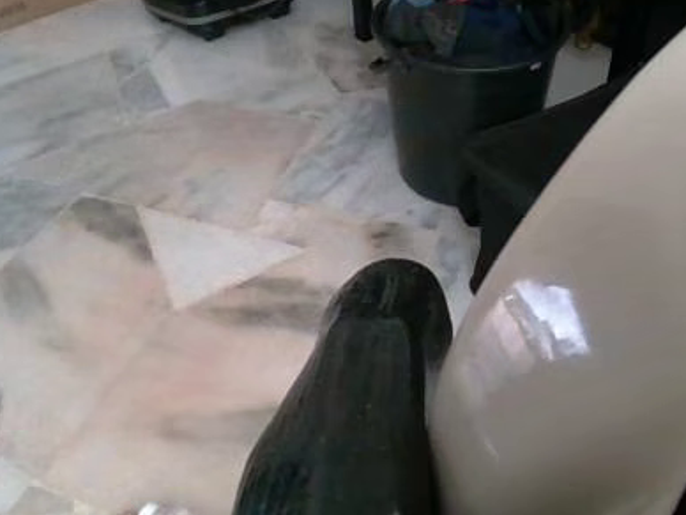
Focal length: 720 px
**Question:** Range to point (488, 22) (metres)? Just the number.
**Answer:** 0.998

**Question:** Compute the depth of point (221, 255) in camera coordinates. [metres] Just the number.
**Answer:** 1.116

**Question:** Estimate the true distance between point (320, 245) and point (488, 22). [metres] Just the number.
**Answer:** 0.410

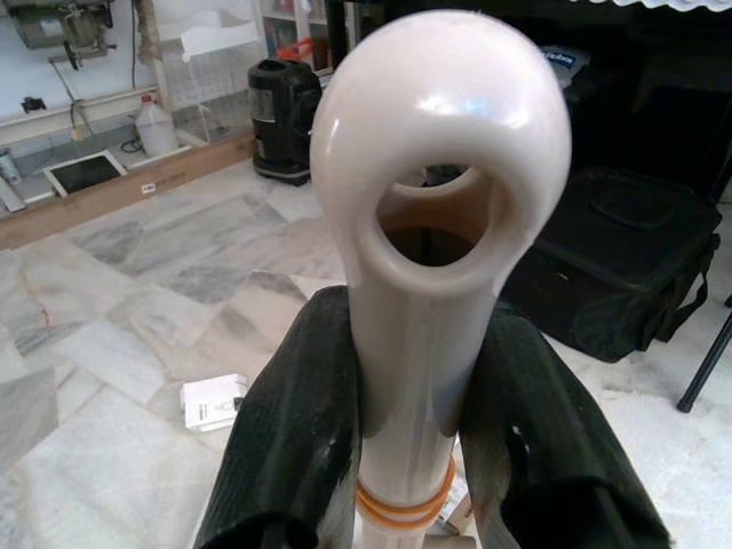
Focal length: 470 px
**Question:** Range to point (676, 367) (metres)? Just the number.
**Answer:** 1.044

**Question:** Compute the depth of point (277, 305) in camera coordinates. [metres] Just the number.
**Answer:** 1.238

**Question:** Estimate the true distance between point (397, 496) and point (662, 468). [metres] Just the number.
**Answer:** 0.990

